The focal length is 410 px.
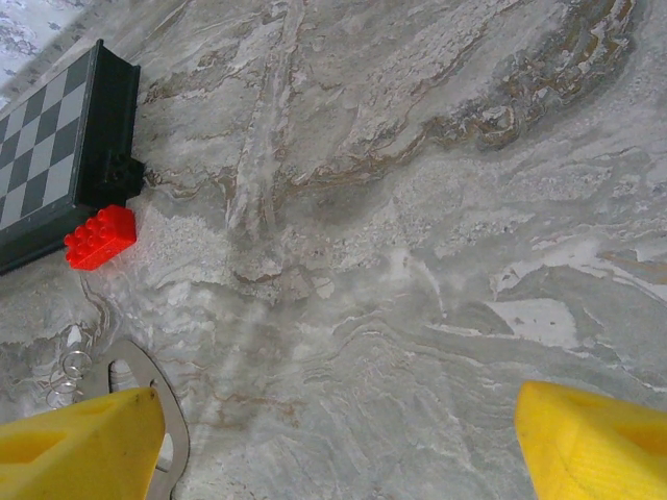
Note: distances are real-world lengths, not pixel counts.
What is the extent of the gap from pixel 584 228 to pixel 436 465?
121 mm

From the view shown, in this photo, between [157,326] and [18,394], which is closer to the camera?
[157,326]

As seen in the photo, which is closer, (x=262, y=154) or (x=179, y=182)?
(x=262, y=154)

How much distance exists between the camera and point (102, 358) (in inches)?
12.67

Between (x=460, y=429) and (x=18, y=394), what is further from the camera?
(x=18, y=394)

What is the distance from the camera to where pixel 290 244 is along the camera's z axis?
25.3 centimetres

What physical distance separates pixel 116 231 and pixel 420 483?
288 millimetres

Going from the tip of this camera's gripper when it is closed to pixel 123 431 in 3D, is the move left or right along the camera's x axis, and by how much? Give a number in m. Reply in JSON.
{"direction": "left", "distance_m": 0.043}

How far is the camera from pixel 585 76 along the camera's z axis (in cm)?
18.8

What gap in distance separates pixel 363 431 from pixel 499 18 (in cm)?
22.9

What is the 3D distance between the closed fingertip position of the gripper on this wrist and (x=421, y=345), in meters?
0.110

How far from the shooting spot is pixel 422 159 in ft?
0.725

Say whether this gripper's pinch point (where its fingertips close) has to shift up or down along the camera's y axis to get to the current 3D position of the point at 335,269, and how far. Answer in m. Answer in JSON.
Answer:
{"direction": "up", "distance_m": 0.025}

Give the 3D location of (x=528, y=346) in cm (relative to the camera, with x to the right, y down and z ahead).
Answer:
(8.2, 4.1, 17.1)

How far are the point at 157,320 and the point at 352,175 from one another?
0.180 meters

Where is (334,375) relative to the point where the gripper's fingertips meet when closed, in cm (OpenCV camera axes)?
(-0.2, 3.0, 12.1)

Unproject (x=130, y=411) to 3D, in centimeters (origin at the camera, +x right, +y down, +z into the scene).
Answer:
(-4.1, 3.3, 8.2)

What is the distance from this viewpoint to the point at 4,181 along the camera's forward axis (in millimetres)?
419

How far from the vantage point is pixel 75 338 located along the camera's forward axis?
349mm

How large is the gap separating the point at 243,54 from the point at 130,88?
0.147 meters

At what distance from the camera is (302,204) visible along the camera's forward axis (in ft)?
0.840

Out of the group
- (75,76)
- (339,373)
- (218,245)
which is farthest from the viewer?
(75,76)

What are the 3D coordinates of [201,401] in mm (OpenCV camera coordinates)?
(-84, 96, 256)

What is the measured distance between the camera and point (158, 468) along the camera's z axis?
26.0 cm

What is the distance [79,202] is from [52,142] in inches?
4.01

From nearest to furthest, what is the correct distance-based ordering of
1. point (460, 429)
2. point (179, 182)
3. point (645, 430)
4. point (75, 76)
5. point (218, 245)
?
point (645, 430), point (460, 429), point (218, 245), point (179, 182), point (75, 76)

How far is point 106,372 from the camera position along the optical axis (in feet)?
1.030
